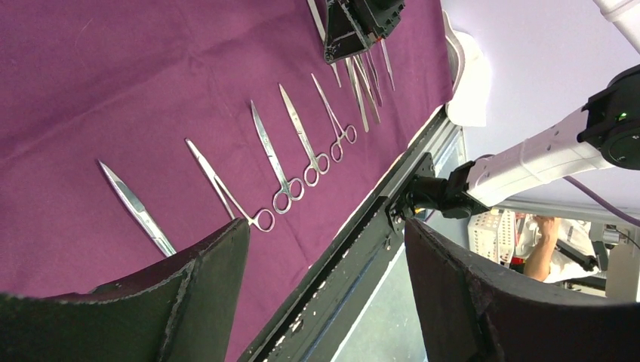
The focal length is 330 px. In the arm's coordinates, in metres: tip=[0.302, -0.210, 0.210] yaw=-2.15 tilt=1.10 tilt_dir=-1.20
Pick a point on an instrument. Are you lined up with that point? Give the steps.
Instrument: at (136, 209)
Going straight down, the gripper lands at: (154, 193)
Gap right in the picture ≈ -0.014 m
Gap up in the picture ≈ -0.012 m
Picture right, in the arm's axes = (cos(yaw), sin(yaw)) = (cos(-2.15), sin(-2.15)) = (-0.547, -0.837)
Picture up, in the arm's axes = (-sin(yaw), cos(yaw)) = (0.837, -0.547)
Move = gap right · picture right + gap up · picture up = -0.014 · (-0.547, -0.837) + (-0.012) · (0.837, -0.547) = (-0.002, 0.018) m
New position = tip + move = (0.302, -0.210) + (-0.002, 0.018) = (0.300, -0.192) m
Length of the move = √((-0.002)² + 0.018²) = 0.018 m
Lined up (within 0.02 m)? 0.018 < 0.02, so yes
